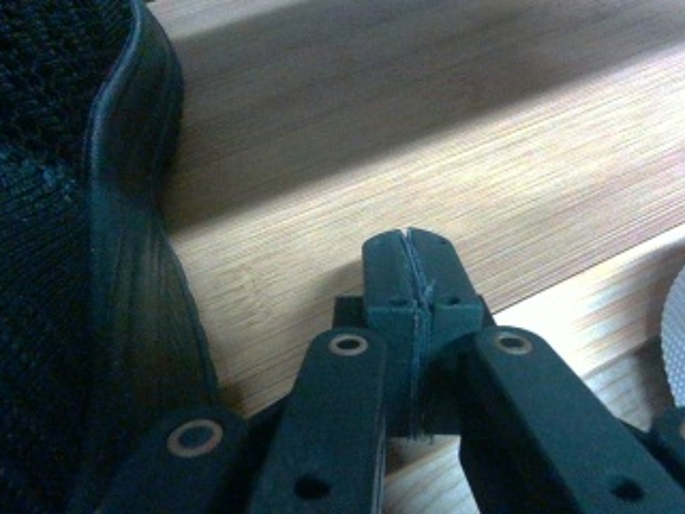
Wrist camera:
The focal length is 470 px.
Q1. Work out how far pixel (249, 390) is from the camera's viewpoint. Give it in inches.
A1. Depth: 4.2 in.

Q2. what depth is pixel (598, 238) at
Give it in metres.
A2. Maybe 0.118 m.

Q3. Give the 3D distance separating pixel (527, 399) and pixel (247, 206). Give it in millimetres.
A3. Around 99 mm, point to point.

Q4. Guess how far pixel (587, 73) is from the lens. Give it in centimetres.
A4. I'd estimate 15.2 cm.

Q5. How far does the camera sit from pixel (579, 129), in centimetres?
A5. It's roughly 13.9 cm from the lens.

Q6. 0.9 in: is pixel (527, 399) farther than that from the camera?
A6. Yes.

